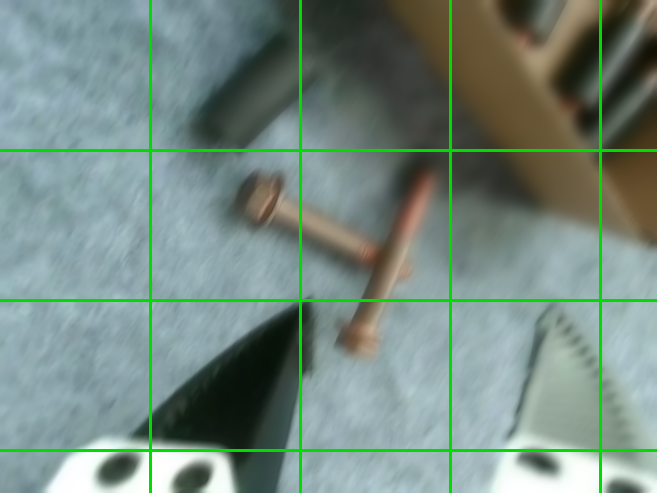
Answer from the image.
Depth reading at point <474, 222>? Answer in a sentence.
From where the picture was taken, point <474, 222> is about 197 millimetres away.
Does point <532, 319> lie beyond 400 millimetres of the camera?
no
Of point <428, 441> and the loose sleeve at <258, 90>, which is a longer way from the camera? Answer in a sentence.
Between point <428, 441> and the loose sleeve at <258, 90>, the one lying at greater depth is point <428, 441>.
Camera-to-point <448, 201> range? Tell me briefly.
Point <448, 201> is at a depth of 189 millimetres.
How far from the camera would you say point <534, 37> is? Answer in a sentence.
From the viewpoint of this photo, point <534, 37> is 163 millimetres away.
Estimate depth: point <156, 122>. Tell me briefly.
From the lens, point <156, 122> is about 146 millimetres away.
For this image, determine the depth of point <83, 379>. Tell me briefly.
The distance between the lens and point <83, 379> is 162 millimetres.
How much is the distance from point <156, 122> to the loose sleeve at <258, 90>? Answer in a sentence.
Measured point to point, point <156, 122> and the loose sleeve at <258, 90> are 34 millimetres apart.
